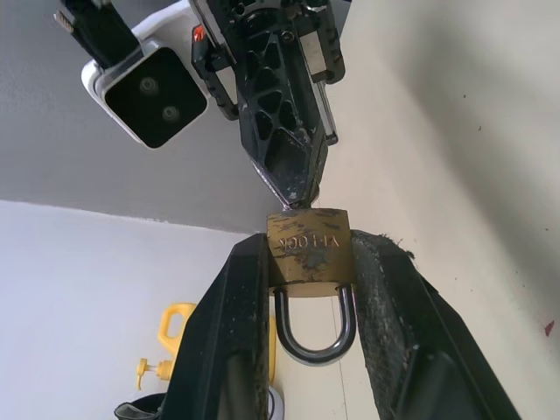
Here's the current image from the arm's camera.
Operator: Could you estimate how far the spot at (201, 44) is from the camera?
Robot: Roughly 14.4 cm from the viewpoint.
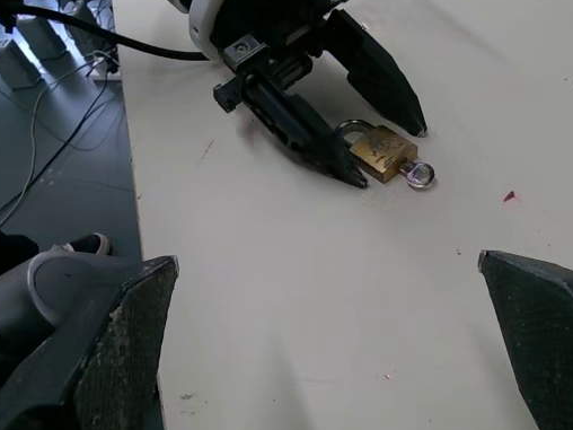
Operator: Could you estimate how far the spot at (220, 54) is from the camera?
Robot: Roughly 21.8 cm from the viewpoint.
